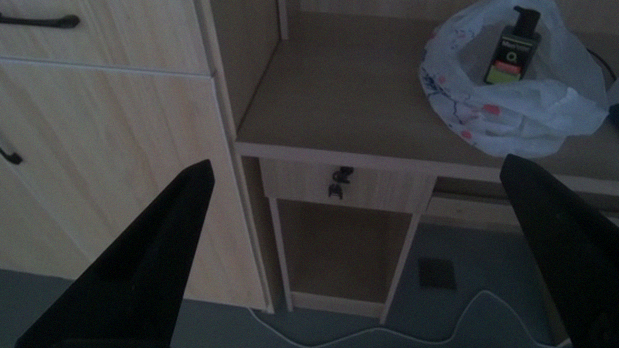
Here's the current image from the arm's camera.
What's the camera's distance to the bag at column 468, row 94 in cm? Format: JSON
{"value_cm": 50.9}
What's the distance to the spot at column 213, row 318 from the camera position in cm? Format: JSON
{"value_cm": 101.0}
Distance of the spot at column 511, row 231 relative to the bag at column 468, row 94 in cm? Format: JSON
{"value_cm": 81.6}
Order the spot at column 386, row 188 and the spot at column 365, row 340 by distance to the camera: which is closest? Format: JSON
{"value": "spot at column 386, row 188"}
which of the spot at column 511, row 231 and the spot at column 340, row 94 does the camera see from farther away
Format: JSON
{"value": "spot at column 511, row 231"}
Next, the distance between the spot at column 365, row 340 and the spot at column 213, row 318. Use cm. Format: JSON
{"value_cm": 41.5}
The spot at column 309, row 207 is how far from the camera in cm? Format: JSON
{"value_cm": 110.2}
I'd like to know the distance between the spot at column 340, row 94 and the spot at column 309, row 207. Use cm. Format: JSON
{"value_cm": 54.0}
